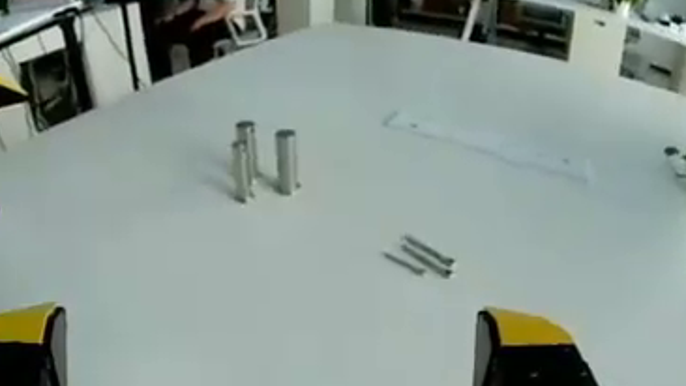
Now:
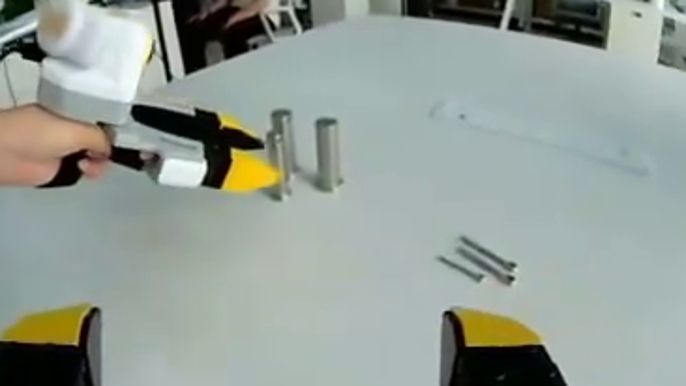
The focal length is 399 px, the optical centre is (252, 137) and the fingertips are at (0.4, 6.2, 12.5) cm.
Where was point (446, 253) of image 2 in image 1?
[391, 250]
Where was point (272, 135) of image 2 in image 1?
[237, 145]
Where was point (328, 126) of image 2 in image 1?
[288, 137]
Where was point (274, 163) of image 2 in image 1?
[238, 170]
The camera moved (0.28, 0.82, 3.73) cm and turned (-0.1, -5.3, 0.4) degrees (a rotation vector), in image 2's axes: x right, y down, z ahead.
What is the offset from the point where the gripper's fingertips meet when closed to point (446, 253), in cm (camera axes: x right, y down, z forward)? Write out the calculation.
Match in image 1: (391, 250)
Lens distortion: too large to triangulate
Depth by eye ≈ 25.7 cm
Right of the camera ≈ 14.1 cm
Down from the camera ≈ 8.4 cm
From the fingertips = (right, down, depth) − fingertips = (14.1, 8.4, 25.7) − (0.4, 6.2, 12.5) = (13.7, 2.2, 13.2) cm
Between the fingers? no
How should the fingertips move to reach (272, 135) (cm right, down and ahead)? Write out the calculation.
Match in image 1: (237, 145)
Lens distortion: small
Without the rotation = (237, 145) rotated by (0.1, 5.3, -0.4) degrees = (274, 144)
Shift in y = 144 − 135 = 9 px, too small to triangulate
Depth by eye ≈ 36.8 cm
Right of the camera = (x − centre x) × depth / focal length = (272 − 252) × 36.8 / 399 = 1.8 cm
Down from the camera = (y − centre y) × depth / focal length = (135 − 137) × 36.8 / 399 = -0.2 cm
From the fingertips = (right, down, depth) − fingertips = (1.8, -0.2, 36.8) − (0.4, 6.2, 12.5) = (1.4, -6.4, 24.3) cm
Between the fingers? no
